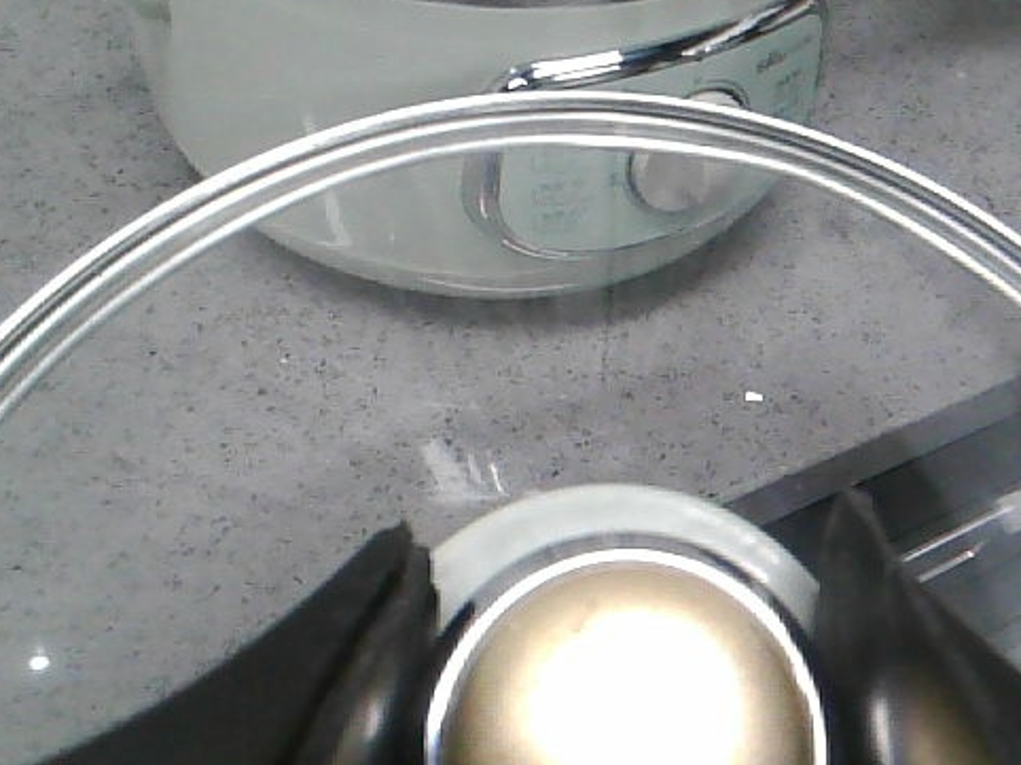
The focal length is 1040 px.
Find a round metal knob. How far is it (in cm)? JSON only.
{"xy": [628, 738], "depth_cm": 9.9}
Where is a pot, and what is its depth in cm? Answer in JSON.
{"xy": [282, 28], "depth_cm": 27.4}
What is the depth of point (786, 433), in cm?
35.7
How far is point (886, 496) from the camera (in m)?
0.360
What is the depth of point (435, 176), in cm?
30.1
